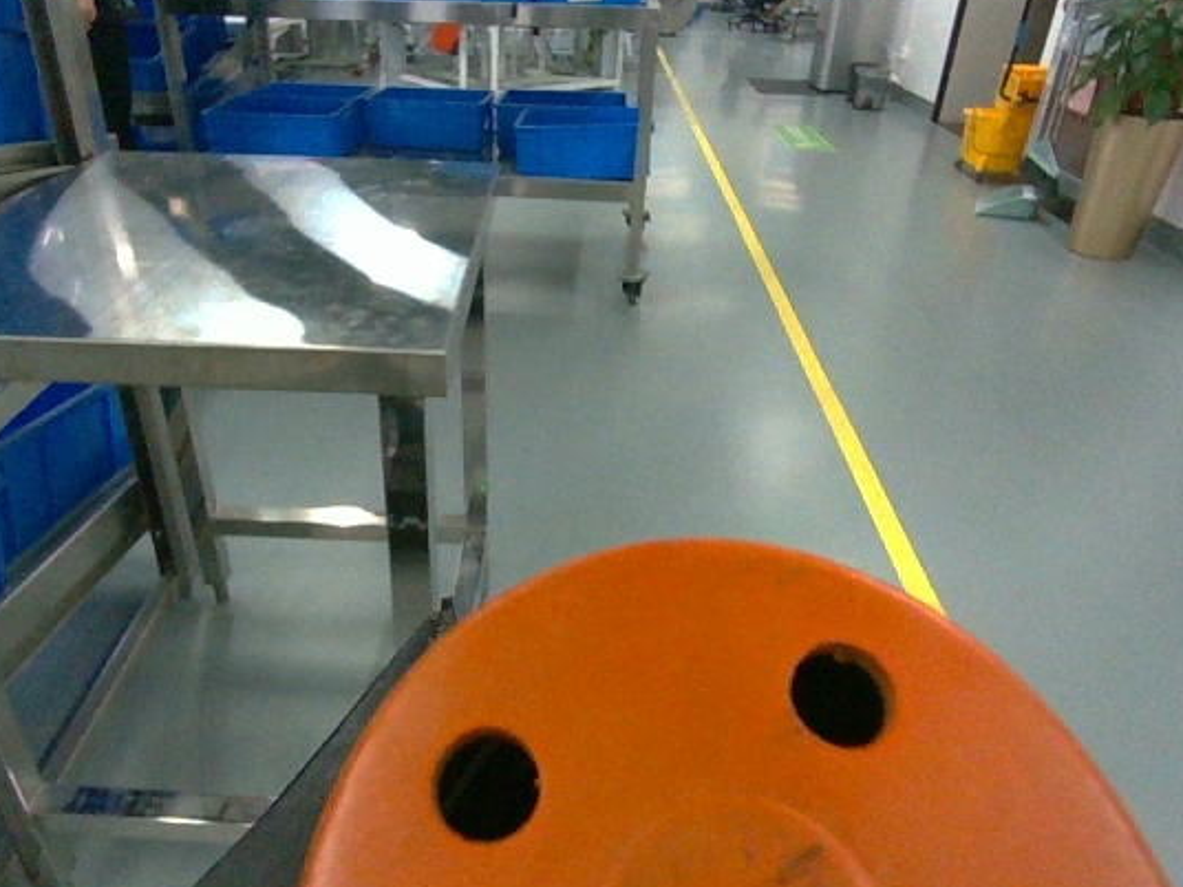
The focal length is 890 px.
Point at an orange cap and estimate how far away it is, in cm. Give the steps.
Position in the image: (738, 782)
Edge pixels: (356, 746), (1082, 746)
Span in pixels = 1082 - 356 = 726 px
Actual span ≈ 5.7 cm
Distance = focal length × actual span / span in pixels = 890 × 5.7 / 726 = 7.0 cm
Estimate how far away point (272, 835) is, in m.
0.079
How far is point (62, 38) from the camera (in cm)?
111.4
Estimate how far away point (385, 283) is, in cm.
81.6
